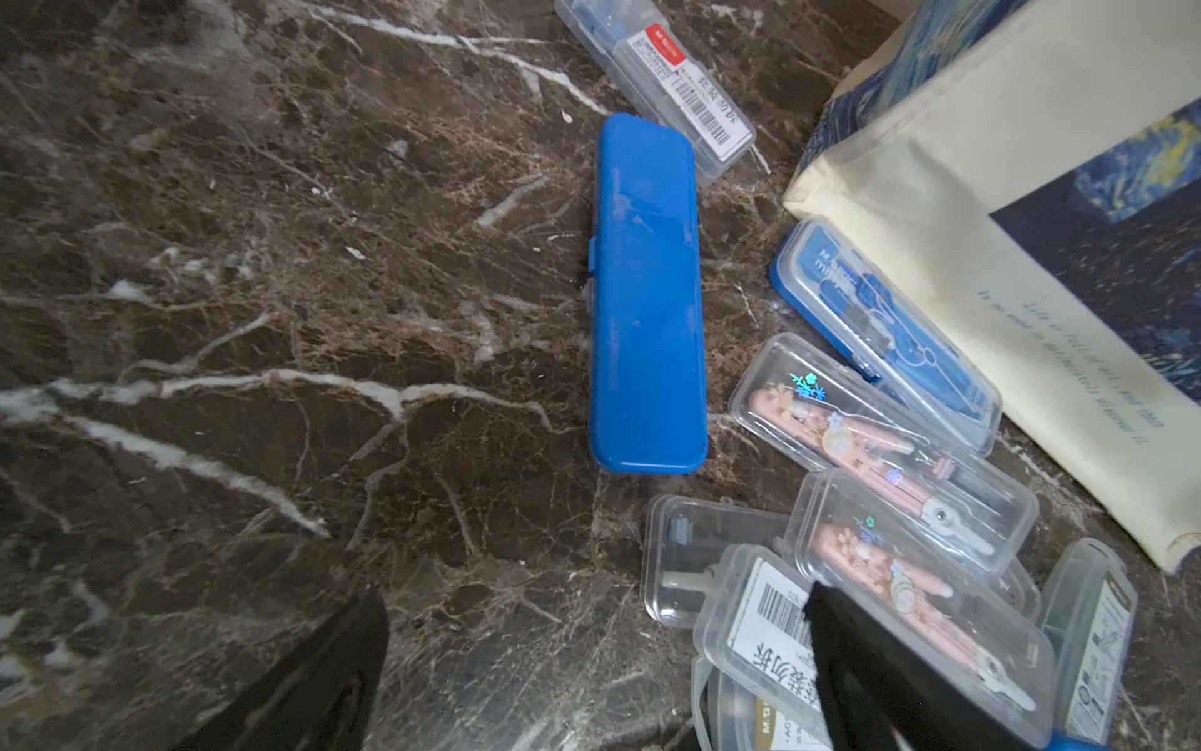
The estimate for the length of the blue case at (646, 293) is 158mm.
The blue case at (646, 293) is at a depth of 186mm.
